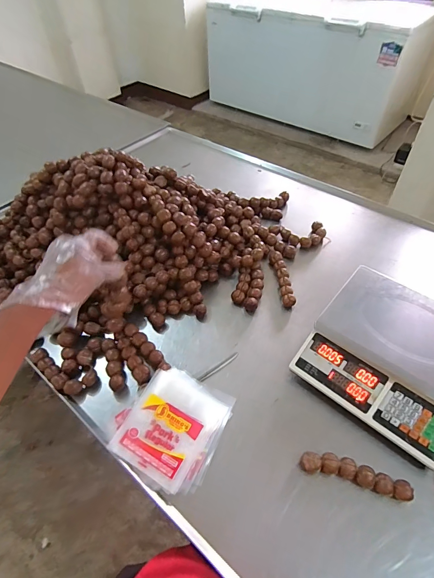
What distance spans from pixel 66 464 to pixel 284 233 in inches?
50.39

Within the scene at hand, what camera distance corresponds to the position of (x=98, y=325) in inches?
32.57

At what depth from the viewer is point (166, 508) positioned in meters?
0.595

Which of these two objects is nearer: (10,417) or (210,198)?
(210,198)

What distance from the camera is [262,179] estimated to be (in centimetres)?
133.3

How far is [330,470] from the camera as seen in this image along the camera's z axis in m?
0.612

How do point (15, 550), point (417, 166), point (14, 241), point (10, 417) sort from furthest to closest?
point (417, 166)
point (10, 417)
point (15, 550)
point (14, 241)

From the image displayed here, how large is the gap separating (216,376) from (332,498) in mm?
318

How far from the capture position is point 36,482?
133.9 cm

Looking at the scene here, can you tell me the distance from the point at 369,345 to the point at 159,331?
48.8 centimetres

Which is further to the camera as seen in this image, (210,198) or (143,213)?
(210,198)

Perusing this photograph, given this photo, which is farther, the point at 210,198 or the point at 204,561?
the point at 210,198

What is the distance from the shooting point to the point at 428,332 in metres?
0.708

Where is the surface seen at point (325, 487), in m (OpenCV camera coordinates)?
(0.201, 0.369, 0.616)

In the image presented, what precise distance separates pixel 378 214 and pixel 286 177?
1.279 feet

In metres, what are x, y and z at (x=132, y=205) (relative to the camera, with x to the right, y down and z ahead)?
(-0.224, -0.222, 0.881)

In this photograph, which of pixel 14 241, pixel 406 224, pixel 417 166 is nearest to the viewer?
pixel 14 241

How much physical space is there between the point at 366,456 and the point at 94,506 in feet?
3.754

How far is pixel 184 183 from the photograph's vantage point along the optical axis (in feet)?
3.168

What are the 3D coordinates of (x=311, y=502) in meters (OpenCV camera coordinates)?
(0.173, 0.390, 0.604)

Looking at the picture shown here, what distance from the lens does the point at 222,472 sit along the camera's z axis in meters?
0.633

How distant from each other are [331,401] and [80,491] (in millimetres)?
1161

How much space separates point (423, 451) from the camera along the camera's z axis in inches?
23.99
